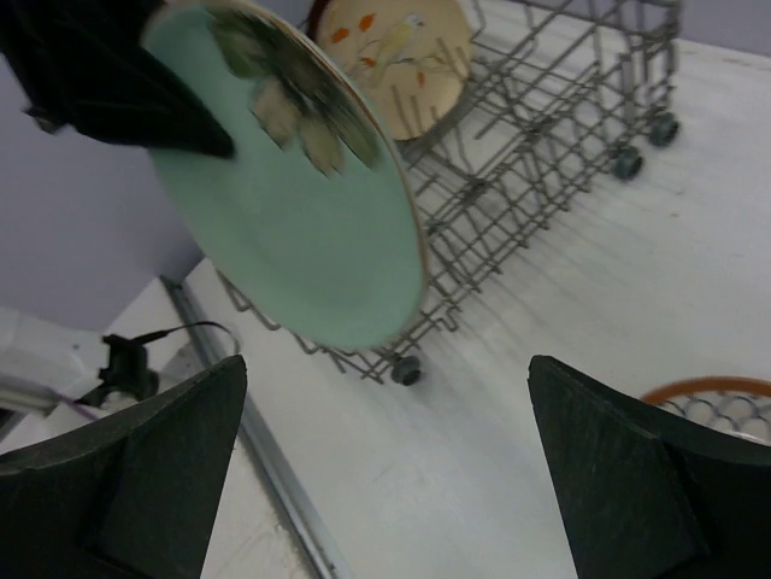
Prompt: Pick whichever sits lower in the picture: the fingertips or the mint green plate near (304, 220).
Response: The fingertips.

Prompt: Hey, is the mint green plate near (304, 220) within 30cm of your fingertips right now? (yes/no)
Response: Yes.

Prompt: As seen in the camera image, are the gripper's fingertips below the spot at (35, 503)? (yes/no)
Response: No.

